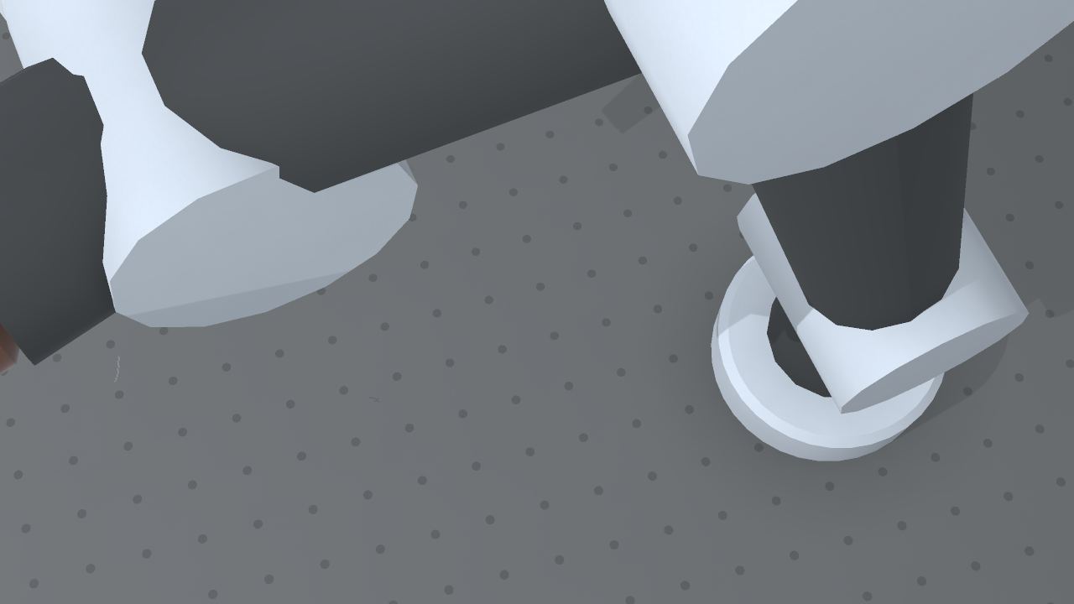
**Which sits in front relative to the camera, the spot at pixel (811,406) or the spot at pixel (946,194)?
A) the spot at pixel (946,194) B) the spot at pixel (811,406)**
A

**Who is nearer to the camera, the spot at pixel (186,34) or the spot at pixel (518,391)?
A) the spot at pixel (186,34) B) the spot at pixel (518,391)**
A

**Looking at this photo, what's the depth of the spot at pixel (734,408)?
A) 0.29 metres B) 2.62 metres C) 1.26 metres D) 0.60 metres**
D

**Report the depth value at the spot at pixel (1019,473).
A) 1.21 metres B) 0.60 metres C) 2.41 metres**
B

